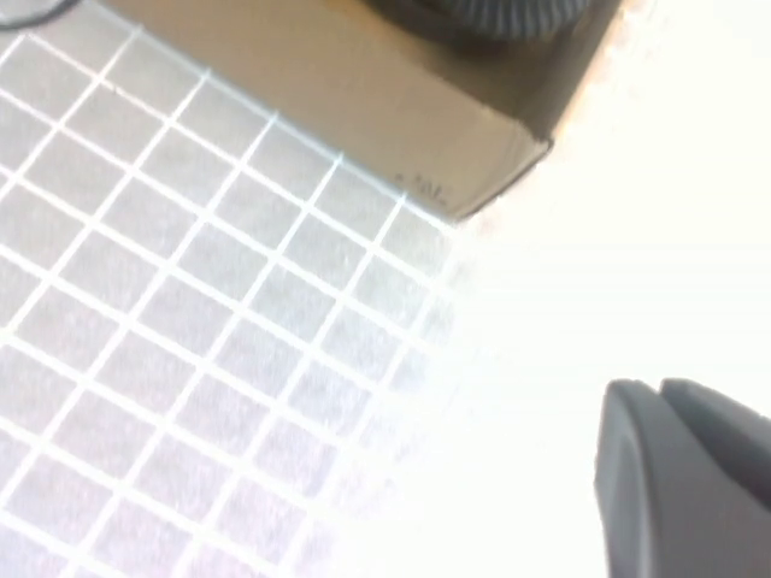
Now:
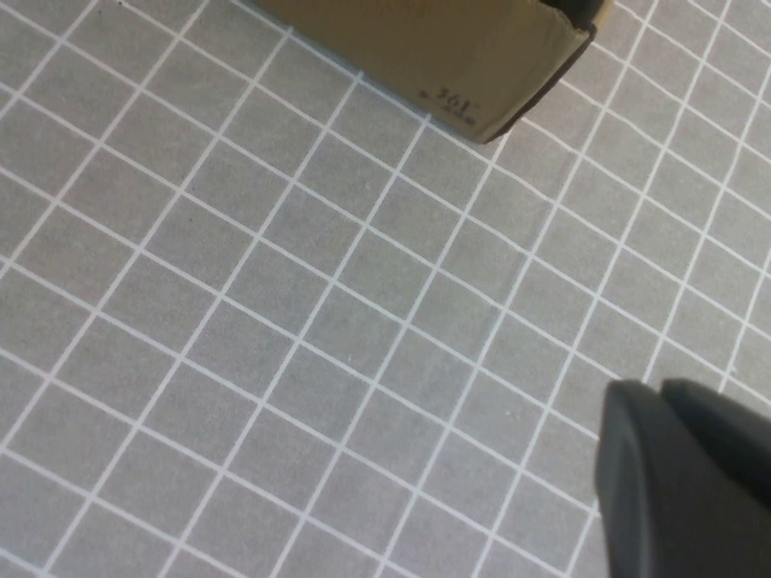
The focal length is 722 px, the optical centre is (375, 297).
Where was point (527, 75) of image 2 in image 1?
[491, 166]
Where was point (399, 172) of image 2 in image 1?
[377, 247]
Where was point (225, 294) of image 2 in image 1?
[210, 363]
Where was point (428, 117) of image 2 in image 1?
[404, 197]
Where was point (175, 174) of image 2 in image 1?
[164, 250]
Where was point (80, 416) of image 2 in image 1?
[67, 483]
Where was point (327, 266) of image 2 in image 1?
[306, 336]
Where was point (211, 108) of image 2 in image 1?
[199, 189]
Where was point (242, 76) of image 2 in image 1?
[229, 159]
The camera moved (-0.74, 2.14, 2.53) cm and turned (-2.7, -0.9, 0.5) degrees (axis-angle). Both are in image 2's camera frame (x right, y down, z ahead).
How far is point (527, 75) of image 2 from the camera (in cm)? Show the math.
In image 1: (491, 166)
Lens distortion: small
Corrected for the turn = (491, 166) rotated by (2.7, 0.9, -0.5) degrees = (503, 129)
Disparity in y = 129 - 75 = 54 px
Pixels from centre = 129 - 297 = -168 px
Depth = (focal length * move down - pixels from centre * move ahead) / disparity = (722 * 2.14 - (-168) * 2.53) / 54 = (1545.08 - (-425.04)) / 54 = 1970.12 / 54 = 36.5 cm
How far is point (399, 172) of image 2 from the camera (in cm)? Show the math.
In image 1: (377, 247)
Lens distortion: small
Corrected for the turn = (377, 247) rotated by (2.7, 0.9, -0.5) degrees = (388, 213)
Disparity in y = 213 - 172 = 41 px
Pixels from centre = 213 - 297 = -84 px
Depth = (focal length * move down - pixels from centre * move ahead) / disparity = (722 * 2.14 - (-84) * 2.53) / 41 = (1545.08 - (-212.52)) / 41 = 1757.6 / 41 = 42.9 cm
